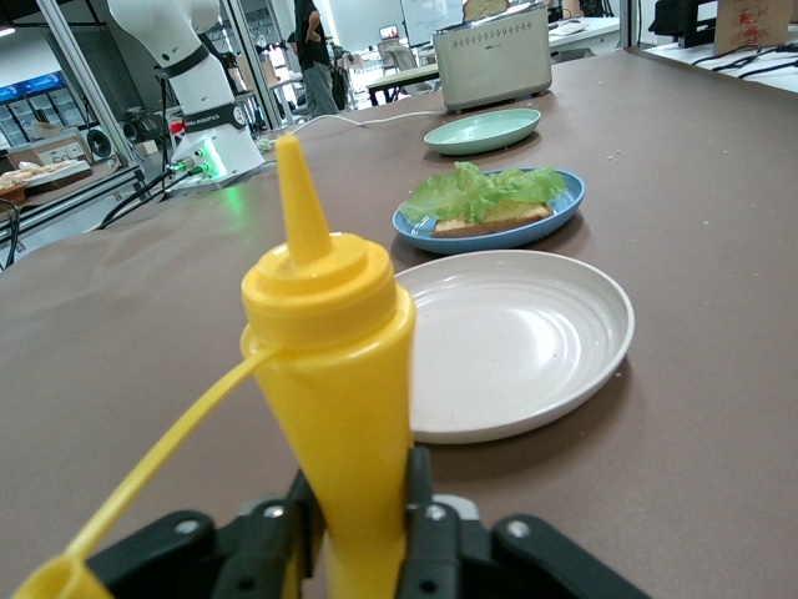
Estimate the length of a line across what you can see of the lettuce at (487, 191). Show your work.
True size ≈ 15.8 cm
Edges: (413, 193), (563, 190)
Apparent size = √((563 − 413)² + (193 − 190)²) = 150 px
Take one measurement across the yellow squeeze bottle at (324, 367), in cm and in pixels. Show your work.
True size ≈ 3.3 cm
Edges: (259, 366), (407, 369)
Apparent size = √((407 − 259)² + (369 − 366)²) = 148 px
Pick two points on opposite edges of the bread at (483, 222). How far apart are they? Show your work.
True size ≈ 11.2 cm
Edges: (433, 236), (546, 205)
Apparent size = √((546 − 433)² + (236 − 205)²) = 117 px
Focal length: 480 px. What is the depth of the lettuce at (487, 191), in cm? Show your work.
Distance from the camera = focal length × true size / apparent size = 480 × 15.8 / 150 = 50.6 cm
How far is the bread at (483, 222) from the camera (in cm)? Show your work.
Distance from the camera = focal length × true size / apparent size = 480 × 11.2 / 117 = 45.9 cm
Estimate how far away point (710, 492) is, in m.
0.20
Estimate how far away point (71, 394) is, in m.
0.39
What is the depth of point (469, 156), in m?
0.78
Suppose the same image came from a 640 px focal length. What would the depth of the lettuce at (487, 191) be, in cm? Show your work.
Distance from the camera = focal length × true size / apparent size = 640 × 15.8 / 150 = 67.4 cm
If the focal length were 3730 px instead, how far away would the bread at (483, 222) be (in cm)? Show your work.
Distance from the camera = focal length × true size / apparent size = 3730 × 11.2 / 117 = 357.1 cm
